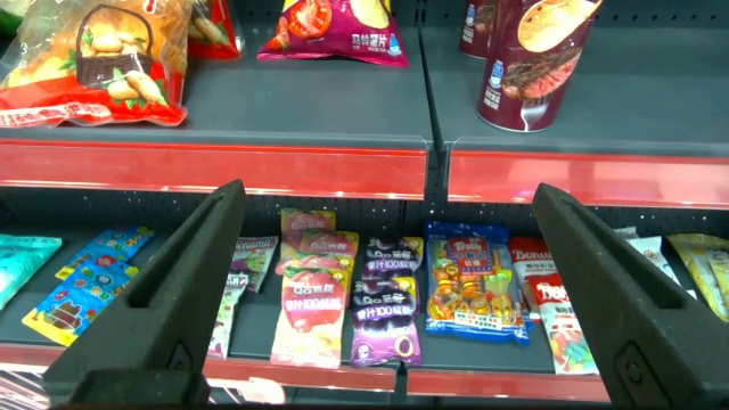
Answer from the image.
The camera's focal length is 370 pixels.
In this photo, of the spot at <272, 156> and the spot at <476, 219>, the more distant one is the spot at <476, 219>.
In this photo, of the spot at <130, 121> and the spot at <648, 21>, the more distant one is the spot at <648, 21>.
In this photo, of the spot at <130, 208> and the spot at <314, 147>, the more distant one is the spot at <130, 208>.
